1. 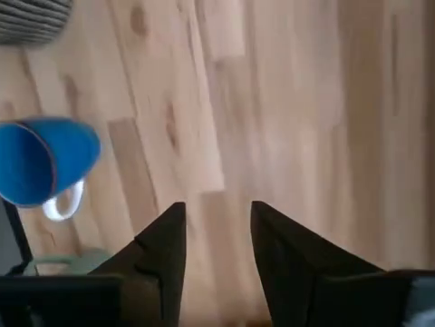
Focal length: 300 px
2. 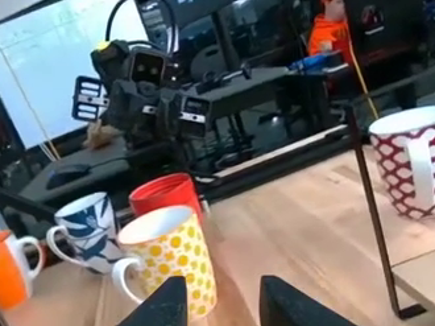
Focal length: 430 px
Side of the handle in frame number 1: left.
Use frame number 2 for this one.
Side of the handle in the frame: left.
